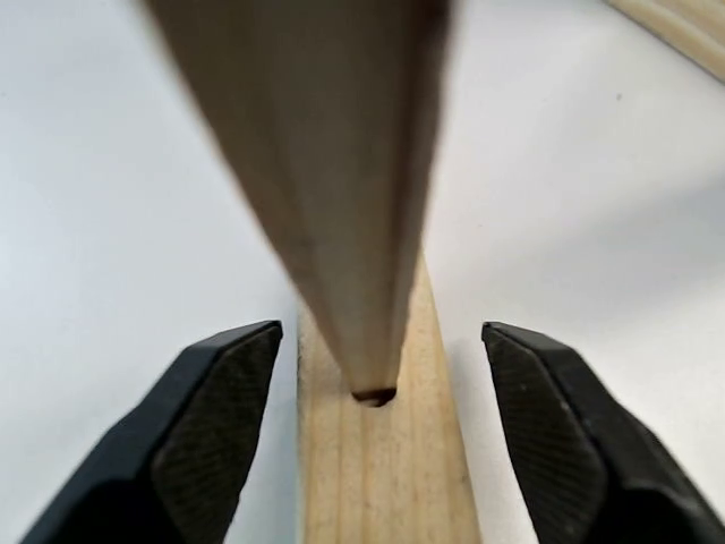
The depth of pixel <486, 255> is 12 cm.
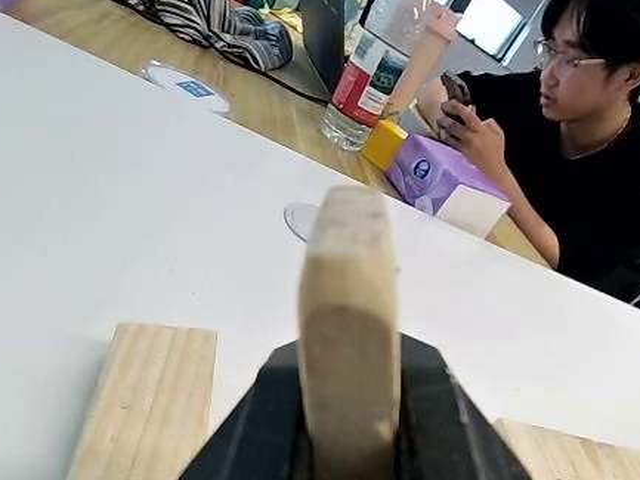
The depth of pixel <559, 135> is 89 cm.
